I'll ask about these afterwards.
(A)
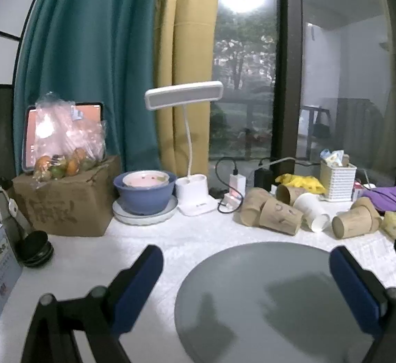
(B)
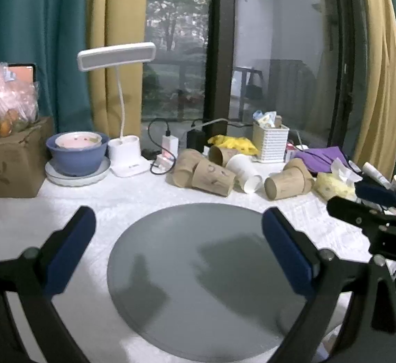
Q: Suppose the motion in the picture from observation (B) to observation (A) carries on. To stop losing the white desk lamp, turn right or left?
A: right
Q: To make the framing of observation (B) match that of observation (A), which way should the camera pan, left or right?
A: left
